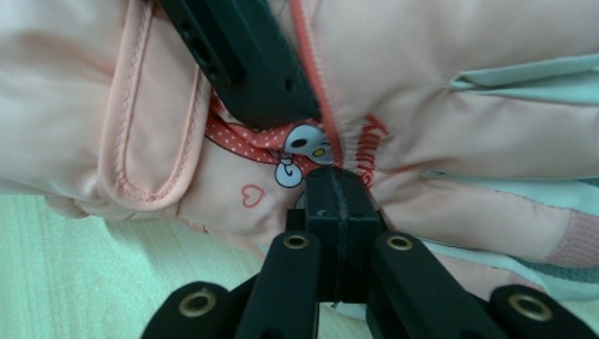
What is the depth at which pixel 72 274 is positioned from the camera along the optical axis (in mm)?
131

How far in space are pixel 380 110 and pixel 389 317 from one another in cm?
5.2

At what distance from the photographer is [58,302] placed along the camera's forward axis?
127 mm

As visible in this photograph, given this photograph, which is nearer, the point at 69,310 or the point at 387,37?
the point at 387,37

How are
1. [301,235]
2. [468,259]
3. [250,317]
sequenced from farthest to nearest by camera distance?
[468,259] > [301,235] > [250,317]

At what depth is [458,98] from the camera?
0.08m

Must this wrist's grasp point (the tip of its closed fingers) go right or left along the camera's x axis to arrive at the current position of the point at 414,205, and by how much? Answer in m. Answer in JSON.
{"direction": "right", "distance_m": 0.028}

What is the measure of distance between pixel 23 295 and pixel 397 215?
15.6 centimetres

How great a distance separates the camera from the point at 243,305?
62 mm

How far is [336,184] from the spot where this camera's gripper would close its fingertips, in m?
0.02

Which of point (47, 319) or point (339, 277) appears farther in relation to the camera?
point (47, 319)

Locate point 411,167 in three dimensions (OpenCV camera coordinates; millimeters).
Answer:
(35, -1, 95)

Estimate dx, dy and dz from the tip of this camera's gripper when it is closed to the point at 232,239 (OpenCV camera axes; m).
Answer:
(-0.037, 0.021, 0.018)

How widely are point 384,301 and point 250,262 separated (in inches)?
2.52

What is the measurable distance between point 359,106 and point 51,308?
0.15 metres

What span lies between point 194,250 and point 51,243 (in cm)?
6.7

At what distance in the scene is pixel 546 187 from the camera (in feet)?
0.30

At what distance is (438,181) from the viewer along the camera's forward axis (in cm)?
9.6

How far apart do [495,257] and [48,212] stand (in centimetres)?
18.7

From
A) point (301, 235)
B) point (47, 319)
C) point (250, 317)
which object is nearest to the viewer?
point (250, 317)

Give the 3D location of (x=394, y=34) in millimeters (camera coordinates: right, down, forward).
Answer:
(27, -39, 87)

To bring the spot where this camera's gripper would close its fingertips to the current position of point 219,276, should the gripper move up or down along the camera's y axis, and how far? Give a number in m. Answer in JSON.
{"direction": "down", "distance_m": 0.035}

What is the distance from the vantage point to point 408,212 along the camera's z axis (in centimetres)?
9.6

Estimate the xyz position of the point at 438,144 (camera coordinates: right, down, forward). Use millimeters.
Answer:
(40, -7, 88)

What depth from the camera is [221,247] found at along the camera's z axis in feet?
0.43

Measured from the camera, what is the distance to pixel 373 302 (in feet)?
0.24

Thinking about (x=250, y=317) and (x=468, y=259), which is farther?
(x=468, y=259)
